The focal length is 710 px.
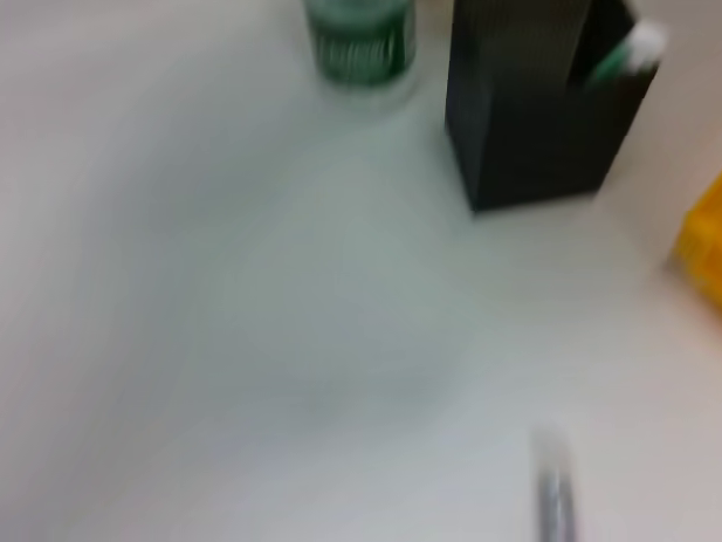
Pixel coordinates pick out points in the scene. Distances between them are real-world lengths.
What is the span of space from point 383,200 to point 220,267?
0.097m

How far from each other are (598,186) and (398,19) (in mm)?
138

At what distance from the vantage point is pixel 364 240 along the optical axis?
0.389 metres

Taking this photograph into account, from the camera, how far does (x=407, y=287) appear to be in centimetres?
37.6

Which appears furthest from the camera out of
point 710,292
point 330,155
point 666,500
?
point 330,155

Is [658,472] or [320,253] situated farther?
[320,253]

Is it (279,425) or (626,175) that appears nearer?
(279,425)

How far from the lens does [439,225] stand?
0.390 m

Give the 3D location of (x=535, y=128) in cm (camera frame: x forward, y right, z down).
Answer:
(32.1, 7.9, -6.5)

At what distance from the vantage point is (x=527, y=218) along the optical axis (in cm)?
38.8

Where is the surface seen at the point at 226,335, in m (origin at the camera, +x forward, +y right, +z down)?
(0.371, -0.070, 0.034)

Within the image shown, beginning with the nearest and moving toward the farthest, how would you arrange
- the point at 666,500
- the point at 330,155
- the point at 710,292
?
1. the point at 666,500
2. the point at 710,292
3. the point at 330,155

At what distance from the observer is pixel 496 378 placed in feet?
1.153

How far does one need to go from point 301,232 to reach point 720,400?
22.8cm

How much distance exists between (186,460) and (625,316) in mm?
229

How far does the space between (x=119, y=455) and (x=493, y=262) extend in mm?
212

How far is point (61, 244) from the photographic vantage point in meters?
0.401

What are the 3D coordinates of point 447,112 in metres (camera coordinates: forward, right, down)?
(0.408, 0.050, -0.091)

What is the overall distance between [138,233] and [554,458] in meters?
0.250

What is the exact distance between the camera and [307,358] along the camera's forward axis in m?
0.363

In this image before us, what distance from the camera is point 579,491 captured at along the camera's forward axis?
0.327 meters

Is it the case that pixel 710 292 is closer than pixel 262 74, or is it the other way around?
pixel 710 292

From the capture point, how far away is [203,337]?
371 millimetres
